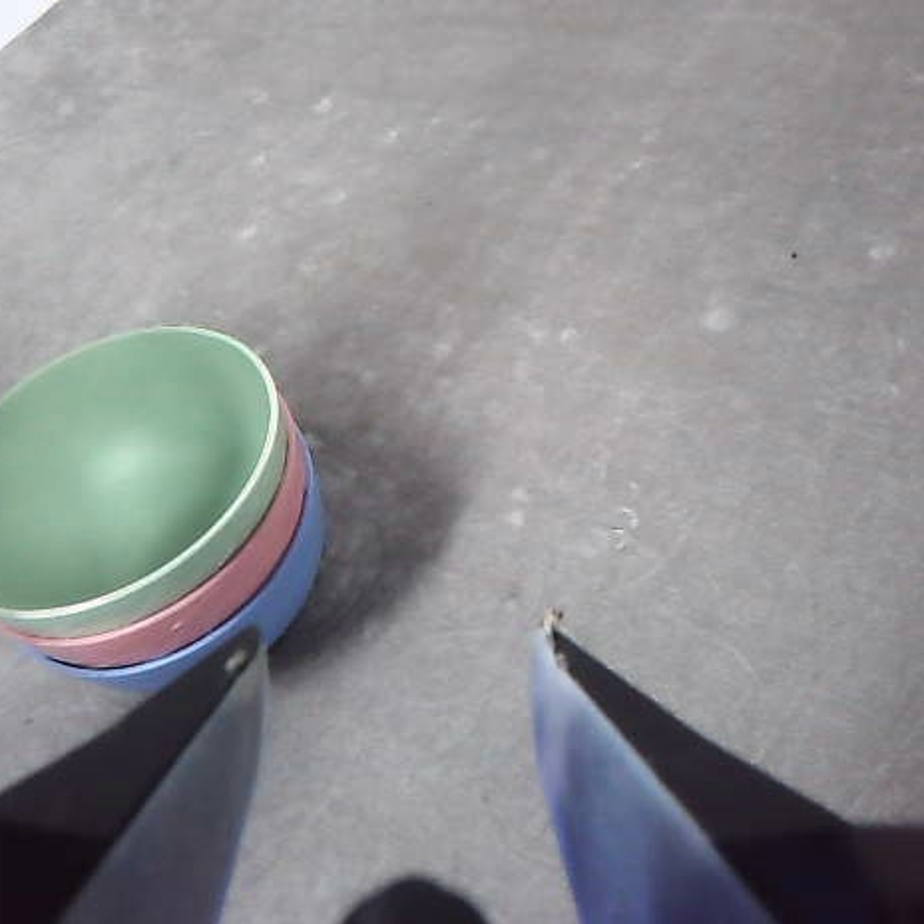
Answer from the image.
Along the approach axis only, how far from the fingertips to the green bowl at pixel (104, 472)?
a. 47.4 cm b. 76.0 cm c. 122.0 cm d. 29.5 cm
d.

Tell me if the green bowl at pixel (104, 472) is further right than the fingers.
a. No b. Yes
a.

